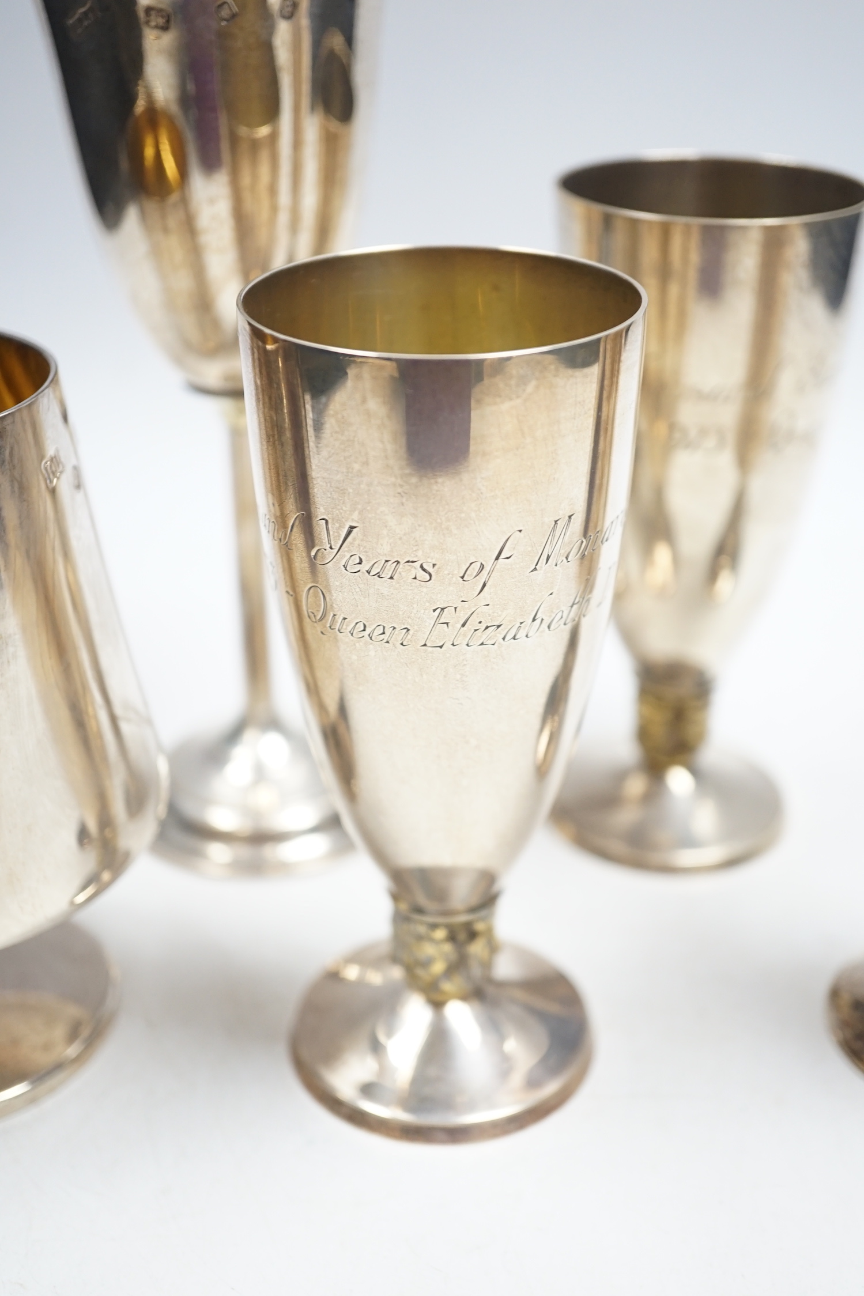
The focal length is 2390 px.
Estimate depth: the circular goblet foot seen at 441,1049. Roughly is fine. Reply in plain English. In camera coordinates, the circular goblet foot seen at 441,1049 has a depth of 15 inches.
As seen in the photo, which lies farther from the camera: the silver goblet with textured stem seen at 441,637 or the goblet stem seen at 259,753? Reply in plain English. Comparing the goblet stem seen at 259,753 and the silver goblet with textured stem seen at 441,637, the more distant object is the goblet stem.
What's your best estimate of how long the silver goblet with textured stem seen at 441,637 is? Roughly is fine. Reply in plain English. Taking its longest dimension, the silver goblet with textured stem seen at 441,637 measures about 5 inches.
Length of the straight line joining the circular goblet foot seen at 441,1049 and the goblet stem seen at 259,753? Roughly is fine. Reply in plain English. The direct distance between the circular goblet foot seen at 441,1049 and the goblet stem seen at 259,753 works out to 4 inches.
